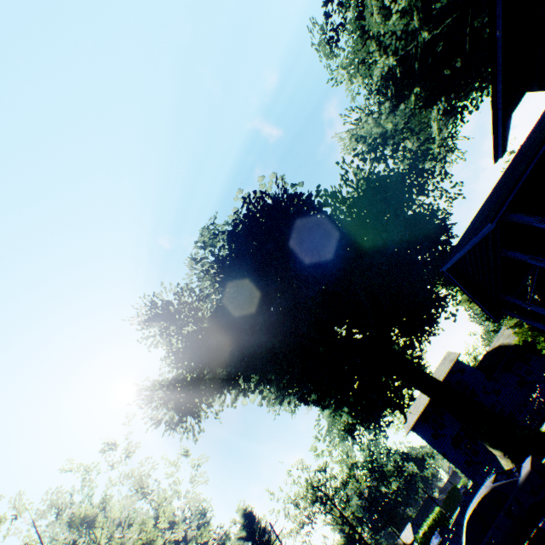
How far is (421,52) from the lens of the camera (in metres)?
28.7

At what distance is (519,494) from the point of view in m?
7.51

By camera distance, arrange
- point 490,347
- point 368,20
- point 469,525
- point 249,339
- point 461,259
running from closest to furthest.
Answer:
point 469,525 → point 461,259 → point 249,339 → point 368,20 → point 490,347

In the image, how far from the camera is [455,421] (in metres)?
30.5

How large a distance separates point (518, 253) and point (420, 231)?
12231 millimetres

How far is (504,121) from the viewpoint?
17.6 feet

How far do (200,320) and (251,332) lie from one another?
12.4ft

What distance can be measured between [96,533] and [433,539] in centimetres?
2804

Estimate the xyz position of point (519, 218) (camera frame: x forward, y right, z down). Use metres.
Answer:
(7.80, 7.05, -1.55)

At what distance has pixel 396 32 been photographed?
2616 centimetres

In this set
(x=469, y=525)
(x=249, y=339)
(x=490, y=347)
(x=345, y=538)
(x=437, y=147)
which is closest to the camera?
(x=469, y=525)

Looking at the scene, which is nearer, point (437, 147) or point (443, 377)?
point (437, 147)

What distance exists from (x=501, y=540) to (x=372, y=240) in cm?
1235

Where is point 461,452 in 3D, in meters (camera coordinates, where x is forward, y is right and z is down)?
(29.19, 20.29, 19.29)

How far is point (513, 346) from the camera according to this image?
95.3ft

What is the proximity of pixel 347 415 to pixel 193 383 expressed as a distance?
15.4 metres

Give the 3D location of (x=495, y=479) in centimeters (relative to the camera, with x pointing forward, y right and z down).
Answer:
(824, 674, 625)

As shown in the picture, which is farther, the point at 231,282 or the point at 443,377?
the point at 443,377

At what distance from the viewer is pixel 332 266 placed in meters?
16.0

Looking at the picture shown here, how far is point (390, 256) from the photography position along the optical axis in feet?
69.3

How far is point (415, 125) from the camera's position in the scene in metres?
31.1

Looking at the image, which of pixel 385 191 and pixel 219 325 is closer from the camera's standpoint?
pixel 219 325

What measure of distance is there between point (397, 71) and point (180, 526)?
47.7 metres
